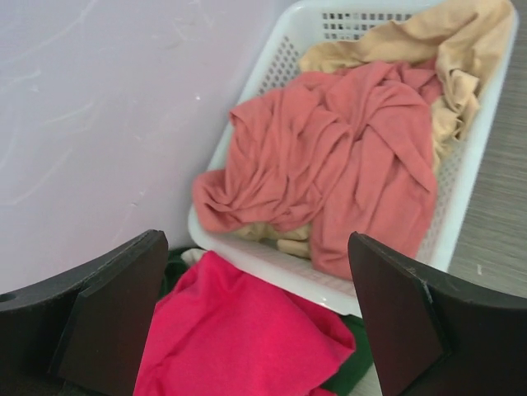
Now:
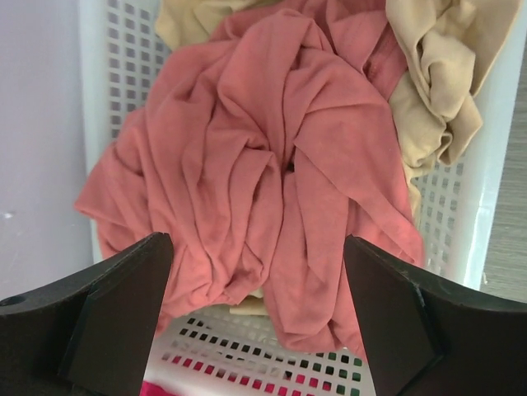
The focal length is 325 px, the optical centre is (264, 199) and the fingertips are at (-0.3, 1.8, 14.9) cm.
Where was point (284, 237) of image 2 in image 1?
[343, 178]
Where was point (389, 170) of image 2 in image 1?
[423, 137]
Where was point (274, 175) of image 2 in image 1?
[348, 138]
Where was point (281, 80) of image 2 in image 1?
[369, 89]
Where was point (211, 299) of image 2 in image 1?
[274, 215]
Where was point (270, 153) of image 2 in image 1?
[350, 125]
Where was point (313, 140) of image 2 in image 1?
[379, 120]
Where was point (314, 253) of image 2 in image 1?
[362, 188]
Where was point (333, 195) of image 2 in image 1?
[384, 151]
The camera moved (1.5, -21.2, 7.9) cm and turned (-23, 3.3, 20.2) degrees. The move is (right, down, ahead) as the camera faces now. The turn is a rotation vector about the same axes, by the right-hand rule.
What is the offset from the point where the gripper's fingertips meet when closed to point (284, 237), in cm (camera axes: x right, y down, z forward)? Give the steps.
Match in image 1: (343, 178)
Lens distortion: small
With the camera's turn undone = (343, 178) rotated by (23, -3.3, -20.2) degrees = (294, 12)
Shift in y = 12 - 237 = -225 px
Pixels from centre = 12 - 199 = -187 px
Depth = (focal length · move down - pixels from centre · move ahead) / shift = (325 · (-21.2) - (-187) · 7.9) / (-225) = (-6890 - (-1477.3)) / (-225) = -5412.7 / (-225) = 24.1 cm
Right of the camera = (x - centre x) · depth / focal length = (284 - 264) · 24.1 / 325 = 1.5 cm
Down from the camera = (y - centre y) · depth / focal length = (237 - 199) · 24.1 / 325 = 2.8 cm
Offset = (right, down, depth) - fingertips = (1.5, 2.8, 24.1) - (-0.3, 1.8, 14.9) = (1.8, 1.0, 9.2) cm
If I closed now, would that point be between the fingertips? no
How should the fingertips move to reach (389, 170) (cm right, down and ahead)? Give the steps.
Match in image 1: (423, 137)
Lens distortion: small
With the camera's turn undone = (423, 137) rotated by (23, -3.3, -20.2) degrees = (370, -75)
Shift in y = -75 - 170 = -245 px
Pixels from centre = -75 - 199 = -274 px
Depth = (focal length · move down - pixels from centre · move ahead) / shift = (325 · (-21.2) - (-274) · 7.9) / (-245) = (-6890 - (-2164.6)) / (-245) = -4725.4 / (-245) = 19.3 cm
Right of the camera = (x - centre x) · depth / focal length = (389 - 264) · 19.3 / 325 = 7.4 cm
Down from the camera = (y - centre y) · depth / focal length = (170 - 199) · 19.3 / 325 = -1.7 cm
Offset = (right, down, depth) - fingertips = (7.4, -1.7, 19.3) - (-0.3, 1.8, 14.9) = (7.7, -3.5, 4.4) cm
If I closed now, would that point be between the fingertips? no
